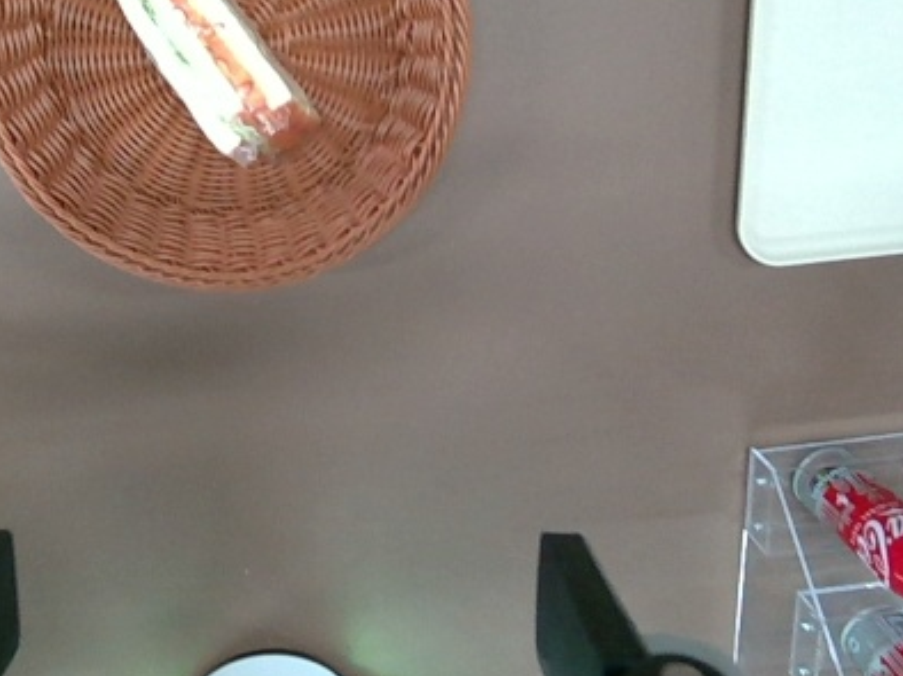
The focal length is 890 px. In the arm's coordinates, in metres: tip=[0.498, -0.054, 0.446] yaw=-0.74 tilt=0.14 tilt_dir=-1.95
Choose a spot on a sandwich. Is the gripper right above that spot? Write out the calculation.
Sandwich: pixel (214, 42)
Going straight down, the gripper lands at: (294, 147)
Offset right in the picture ≈ -0.040 m
Offset up in the picture ≈ 0.073 m
Picture right, in the arm's axes = (cos(yaw), sin(yaw)) = (cos(-0.74), sin(-0.74)) = (0.738, -0.674)
Picture up, in the arm's axes = (-sin(yaw), cos(yaw)) = (0.674, 0.738)
Move = offset right × picture right + offset up × picture up = -0.040 × (0.738, -0.674) + 0.073 × (0.674, 0.738) = (0.020, 0.081) m
Goal = tip + move = (0.498, -0.054) + (0.020, 0.081) = (0.518, 0.027) m
Length of the move = √(0.020² + 0.081²) = 0.083 m
Lined up (within 0.02 m)? 0.083 ≥ 0.02, so no
